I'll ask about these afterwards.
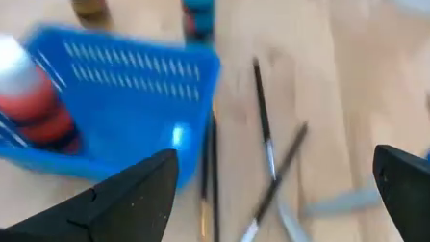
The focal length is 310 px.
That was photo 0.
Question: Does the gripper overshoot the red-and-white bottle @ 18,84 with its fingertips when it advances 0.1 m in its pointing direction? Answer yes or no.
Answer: Yes.

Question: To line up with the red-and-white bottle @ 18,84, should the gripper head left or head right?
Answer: Left.

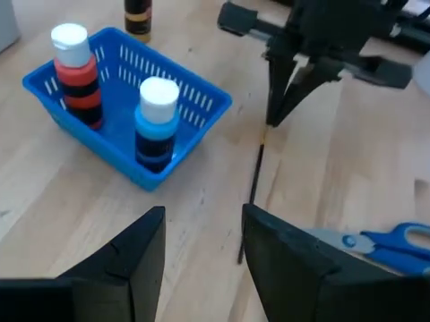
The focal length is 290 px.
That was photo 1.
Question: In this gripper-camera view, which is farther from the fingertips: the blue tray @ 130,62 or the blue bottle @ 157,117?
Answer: The blue tray.

